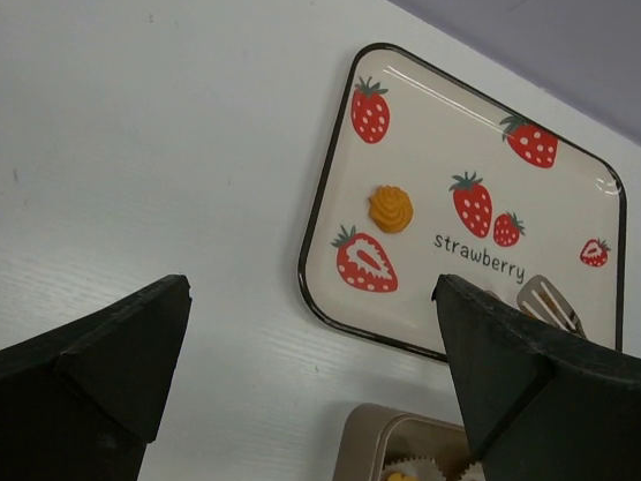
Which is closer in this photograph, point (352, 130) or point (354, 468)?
point (354, 468)

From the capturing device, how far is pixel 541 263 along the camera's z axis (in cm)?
44.5

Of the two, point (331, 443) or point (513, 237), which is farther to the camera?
point (513, 237)

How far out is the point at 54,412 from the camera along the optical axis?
78 millimetres

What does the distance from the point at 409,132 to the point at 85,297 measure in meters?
0.30

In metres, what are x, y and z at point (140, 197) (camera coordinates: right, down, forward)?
(-0.126, -0.030, 0.316)

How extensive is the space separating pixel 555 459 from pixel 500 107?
0.44m

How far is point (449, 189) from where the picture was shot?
16.45 inches

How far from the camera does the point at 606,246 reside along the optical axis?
1.584 feet

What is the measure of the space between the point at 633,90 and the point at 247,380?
503 millimetres

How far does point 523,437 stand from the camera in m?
0.09

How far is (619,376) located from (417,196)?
0.35m

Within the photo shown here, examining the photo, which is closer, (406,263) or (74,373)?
(74,373)

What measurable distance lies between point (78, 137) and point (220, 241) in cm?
11.9

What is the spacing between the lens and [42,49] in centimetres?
31.1

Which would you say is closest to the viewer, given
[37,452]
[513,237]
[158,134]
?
[37,452]

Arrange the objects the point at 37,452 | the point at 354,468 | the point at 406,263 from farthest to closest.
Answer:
the point at 406,263 > the point at 354,468 > the point at 37,452

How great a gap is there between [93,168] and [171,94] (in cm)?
8.0

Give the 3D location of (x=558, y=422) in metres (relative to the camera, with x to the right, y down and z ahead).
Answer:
(0.039, 0.030, 0.072)

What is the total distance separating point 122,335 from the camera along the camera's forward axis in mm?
103

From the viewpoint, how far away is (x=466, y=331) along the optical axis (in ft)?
0.39

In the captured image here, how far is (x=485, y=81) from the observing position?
469mm

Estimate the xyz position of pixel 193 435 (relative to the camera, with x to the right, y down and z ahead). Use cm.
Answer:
(-8.4, 12.9, 30.0)
